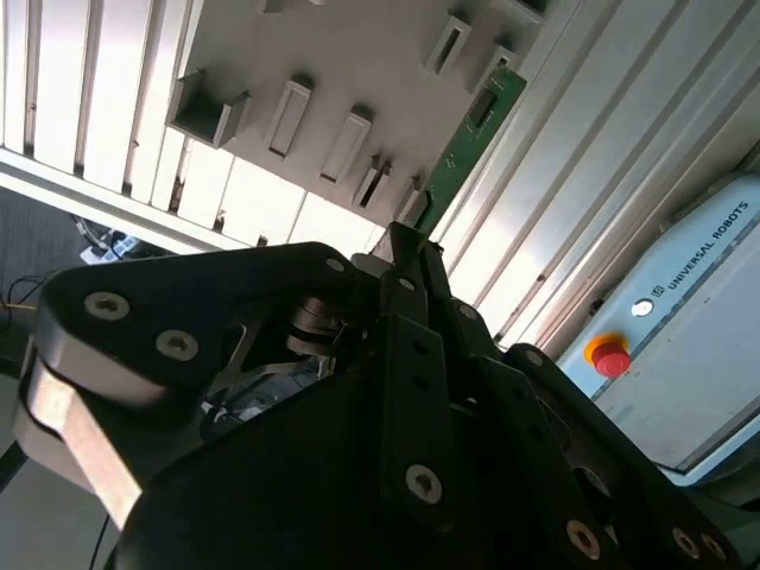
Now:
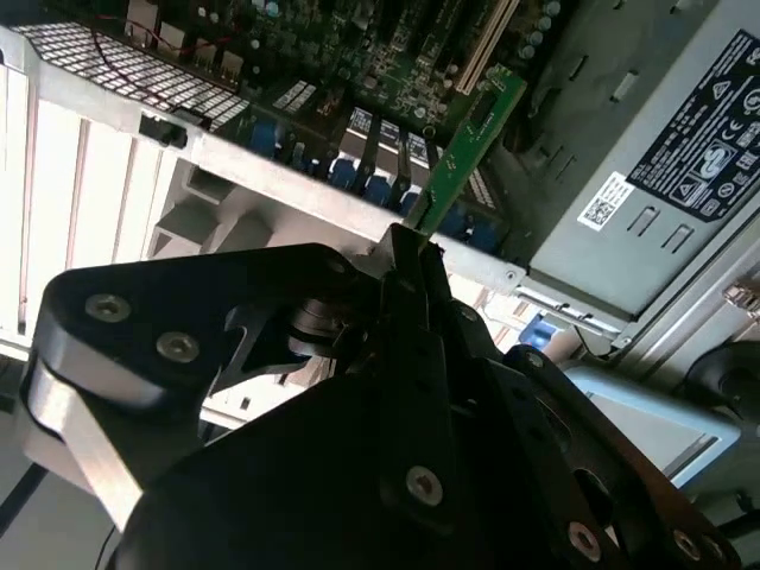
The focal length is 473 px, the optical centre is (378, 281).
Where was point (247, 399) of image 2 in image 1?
hidden
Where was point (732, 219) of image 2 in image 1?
out of view
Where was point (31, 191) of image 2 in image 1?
out of view
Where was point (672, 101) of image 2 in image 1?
out of view
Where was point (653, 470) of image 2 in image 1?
on the gripper
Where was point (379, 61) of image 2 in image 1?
out of view
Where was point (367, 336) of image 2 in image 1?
on the gripper
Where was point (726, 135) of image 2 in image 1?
out of view
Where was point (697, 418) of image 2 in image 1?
out of view
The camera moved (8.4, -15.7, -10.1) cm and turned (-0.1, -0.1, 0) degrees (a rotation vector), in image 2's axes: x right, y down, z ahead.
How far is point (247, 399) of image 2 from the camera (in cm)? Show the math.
Match in image 1: hidden, so can't triangulate
Depth ≈ 52.1 cm
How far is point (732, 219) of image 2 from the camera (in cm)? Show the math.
Match in image 1: out of view, so can't triangulate
Depth ≈ 20.7 cm
